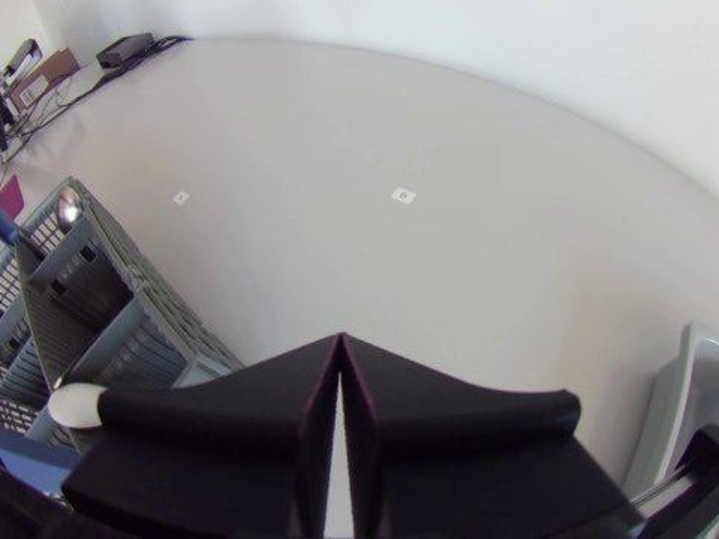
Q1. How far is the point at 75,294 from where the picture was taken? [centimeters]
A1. 19.1 centimeters or so.

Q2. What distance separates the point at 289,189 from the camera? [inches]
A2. About 12.5 inches from the camera.

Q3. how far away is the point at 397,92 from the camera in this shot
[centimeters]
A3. 39.5 centimeters from the camera.

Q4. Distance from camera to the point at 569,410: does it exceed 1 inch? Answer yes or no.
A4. Yes.

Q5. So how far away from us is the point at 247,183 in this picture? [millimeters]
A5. It's about 329 millimeters away.

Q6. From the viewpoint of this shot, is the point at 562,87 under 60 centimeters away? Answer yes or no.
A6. Yes.

